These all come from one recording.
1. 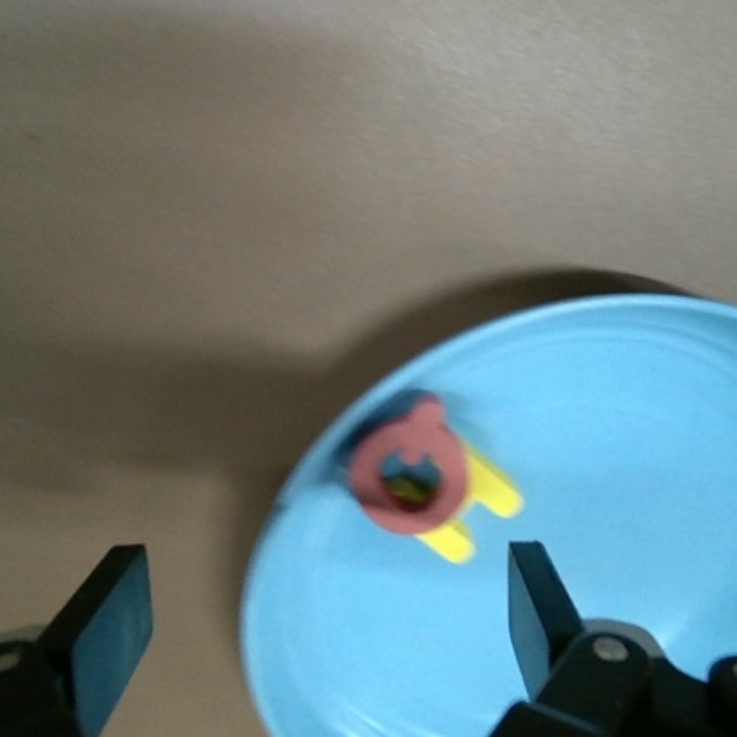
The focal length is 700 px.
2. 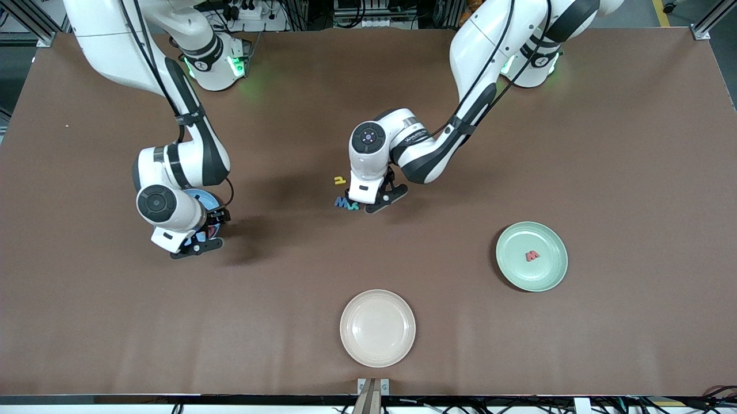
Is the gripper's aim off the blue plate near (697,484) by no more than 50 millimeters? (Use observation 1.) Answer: No.
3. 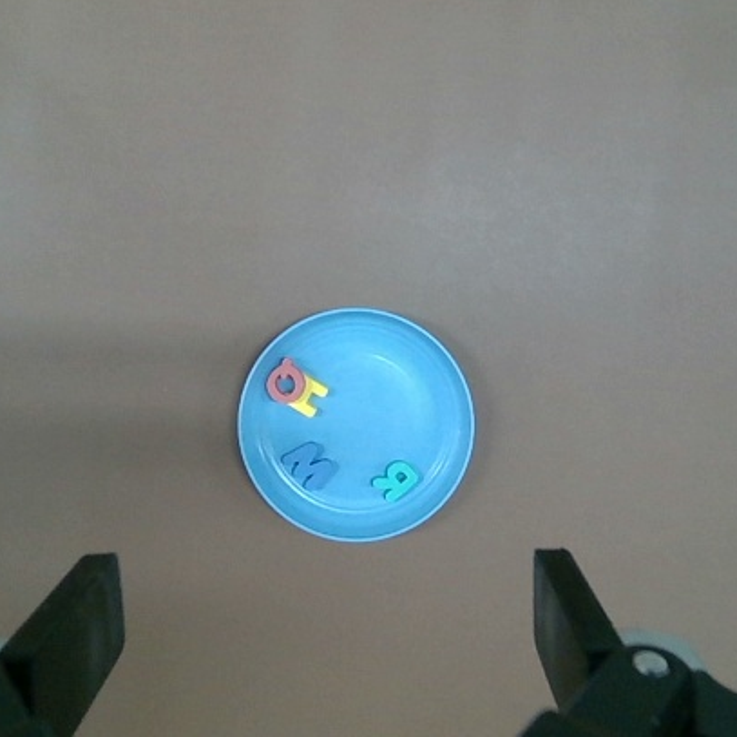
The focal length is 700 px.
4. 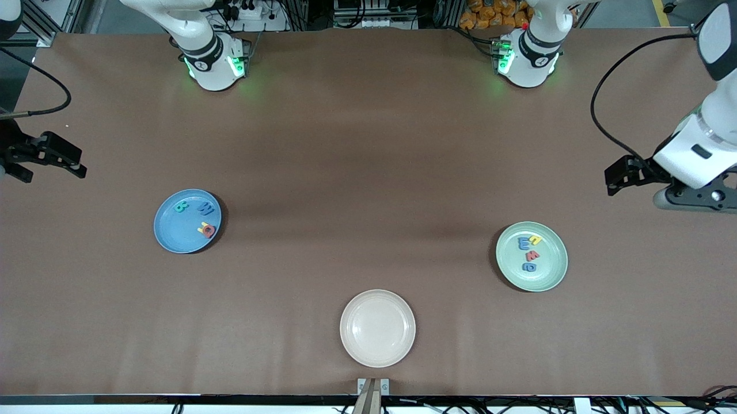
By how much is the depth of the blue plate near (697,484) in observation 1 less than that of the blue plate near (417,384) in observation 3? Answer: 390 millimeters.
